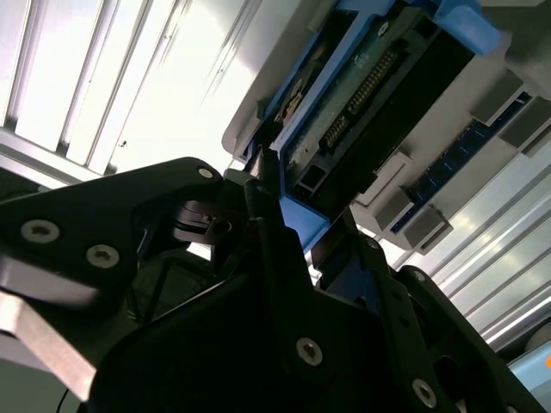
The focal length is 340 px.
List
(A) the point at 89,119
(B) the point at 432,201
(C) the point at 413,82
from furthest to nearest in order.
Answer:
(B) the point at 432,201
(A) the point at 89,119
(C) the point at 413,82

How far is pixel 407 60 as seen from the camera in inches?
3.96

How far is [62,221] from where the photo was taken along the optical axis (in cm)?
6.8

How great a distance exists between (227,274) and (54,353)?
0.143ft

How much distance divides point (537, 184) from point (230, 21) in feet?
0.964

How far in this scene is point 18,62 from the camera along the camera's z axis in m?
0.242

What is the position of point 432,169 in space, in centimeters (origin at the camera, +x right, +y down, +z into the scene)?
(12.9, -2.9, 27.6)

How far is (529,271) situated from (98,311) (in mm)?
421

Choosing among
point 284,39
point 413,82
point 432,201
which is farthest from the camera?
point 432,201

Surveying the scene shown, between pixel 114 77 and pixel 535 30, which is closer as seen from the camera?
pixel 535 30

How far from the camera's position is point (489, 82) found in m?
0.246

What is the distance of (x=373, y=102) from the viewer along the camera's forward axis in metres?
0.108

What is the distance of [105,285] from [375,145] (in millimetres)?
86

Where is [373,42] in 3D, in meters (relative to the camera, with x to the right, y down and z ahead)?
(0.035, -0.056, 0.118)

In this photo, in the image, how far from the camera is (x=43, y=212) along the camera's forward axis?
6.8cm

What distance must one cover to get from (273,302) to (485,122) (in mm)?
238

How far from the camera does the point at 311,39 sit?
22.2 centimetres

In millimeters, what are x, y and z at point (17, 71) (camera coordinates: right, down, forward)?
(-186, -97, 246)

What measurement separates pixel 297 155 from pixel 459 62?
61 millimetres

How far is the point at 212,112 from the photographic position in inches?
10.37

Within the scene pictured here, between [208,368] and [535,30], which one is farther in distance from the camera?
[535,30]

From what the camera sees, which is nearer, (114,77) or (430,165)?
(114,77)

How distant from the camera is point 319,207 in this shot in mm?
122
